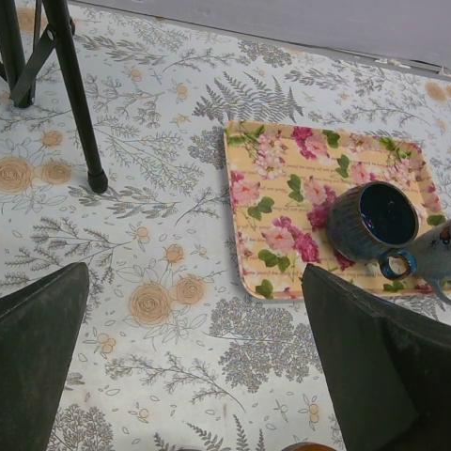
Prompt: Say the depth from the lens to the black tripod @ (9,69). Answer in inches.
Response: 12.9 inches

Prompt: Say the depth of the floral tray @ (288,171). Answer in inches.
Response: 17.5 inches

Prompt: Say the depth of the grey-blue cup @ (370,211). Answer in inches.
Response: 16.8 inches

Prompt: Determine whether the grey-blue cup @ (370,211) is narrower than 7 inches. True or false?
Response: true

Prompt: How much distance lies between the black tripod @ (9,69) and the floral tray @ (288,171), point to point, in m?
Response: 0.310 metres

